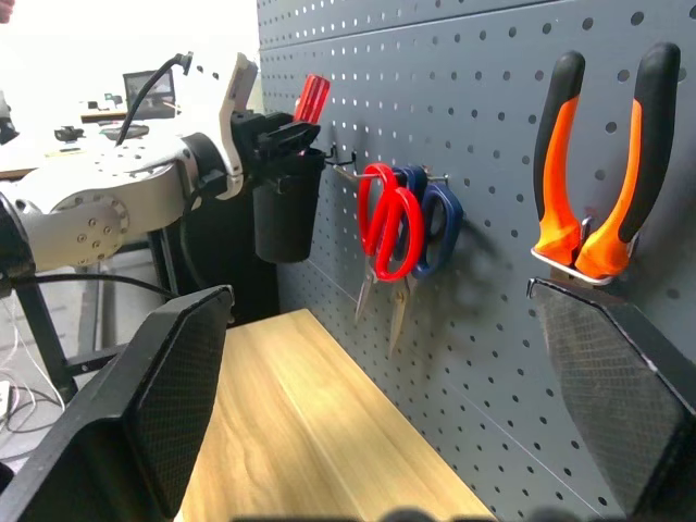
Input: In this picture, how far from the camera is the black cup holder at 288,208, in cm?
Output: 40.9 cm
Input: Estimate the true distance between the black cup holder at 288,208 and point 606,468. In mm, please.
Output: 358 mm
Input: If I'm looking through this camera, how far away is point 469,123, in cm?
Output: 29.1 cm
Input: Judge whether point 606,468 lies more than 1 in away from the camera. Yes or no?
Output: yes
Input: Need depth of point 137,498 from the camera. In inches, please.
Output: 2.5 in
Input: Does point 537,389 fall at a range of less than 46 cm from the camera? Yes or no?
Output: yes
